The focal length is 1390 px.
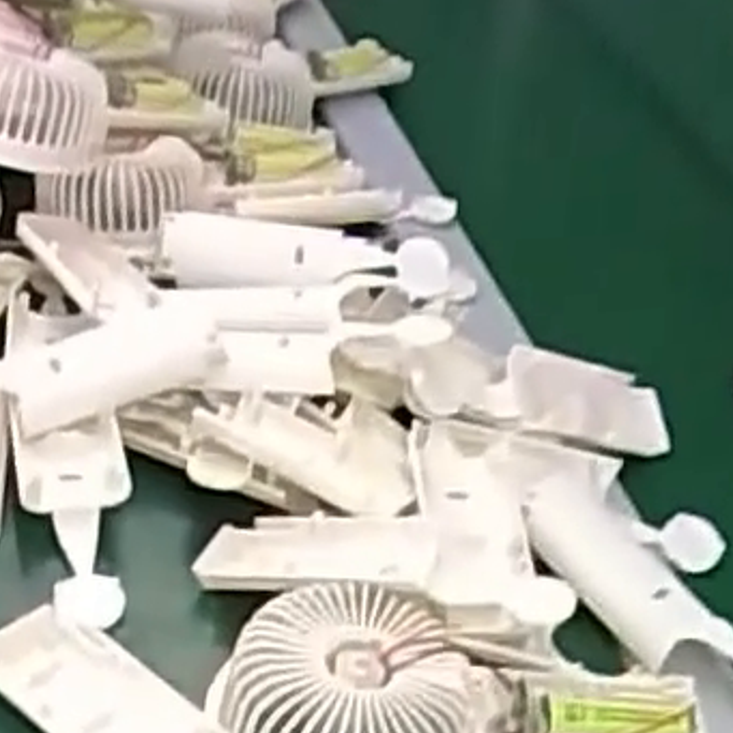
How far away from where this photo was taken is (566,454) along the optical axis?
0.58 meters

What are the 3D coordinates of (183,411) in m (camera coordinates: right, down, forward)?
(-0.076, 0.019, 0.574)

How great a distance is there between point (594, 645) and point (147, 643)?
16.6cm

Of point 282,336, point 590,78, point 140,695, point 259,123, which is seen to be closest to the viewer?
point 140,695

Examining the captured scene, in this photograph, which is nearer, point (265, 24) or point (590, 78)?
point (265, 24)

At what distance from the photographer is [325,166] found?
73.0 centimetres

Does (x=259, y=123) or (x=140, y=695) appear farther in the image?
(x=259, y=123)

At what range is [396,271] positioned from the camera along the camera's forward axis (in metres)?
0.65

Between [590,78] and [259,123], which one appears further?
[590,78]

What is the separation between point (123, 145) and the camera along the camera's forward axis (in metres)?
0.71

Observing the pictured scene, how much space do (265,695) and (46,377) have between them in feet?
0.59

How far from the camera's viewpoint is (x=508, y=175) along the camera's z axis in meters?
1.41

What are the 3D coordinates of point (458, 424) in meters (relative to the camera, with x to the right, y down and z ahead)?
(0.038, 0.025, 0.581)

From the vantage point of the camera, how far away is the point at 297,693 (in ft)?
1.45

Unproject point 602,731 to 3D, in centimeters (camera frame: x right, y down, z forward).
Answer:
(7.9, 12.3, 46.4)

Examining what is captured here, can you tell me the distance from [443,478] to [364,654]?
0.12 metres

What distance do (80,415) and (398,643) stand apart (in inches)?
6.93

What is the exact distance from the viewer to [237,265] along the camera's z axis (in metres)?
0.66

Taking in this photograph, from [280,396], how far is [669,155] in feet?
2.61

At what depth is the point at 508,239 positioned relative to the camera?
1424 mm

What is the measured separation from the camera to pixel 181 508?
55.1 cm

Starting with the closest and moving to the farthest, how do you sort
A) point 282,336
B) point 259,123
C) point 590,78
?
point 282,336 < point 259,123 < point 590,78

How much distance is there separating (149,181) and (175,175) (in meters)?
0.02
